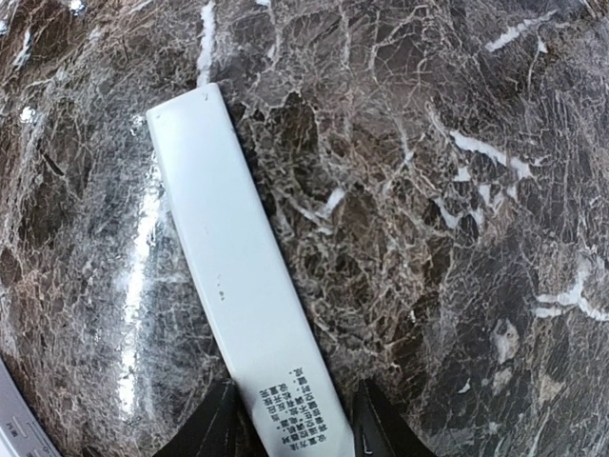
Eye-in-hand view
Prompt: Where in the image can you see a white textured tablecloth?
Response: No white textured tablecloth in this image

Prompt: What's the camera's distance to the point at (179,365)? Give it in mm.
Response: 97 mm

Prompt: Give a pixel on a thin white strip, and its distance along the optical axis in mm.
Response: (233,277), 97 mm

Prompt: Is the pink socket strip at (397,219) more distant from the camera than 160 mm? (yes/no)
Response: Not in this picture

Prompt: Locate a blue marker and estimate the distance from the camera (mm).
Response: Not visible

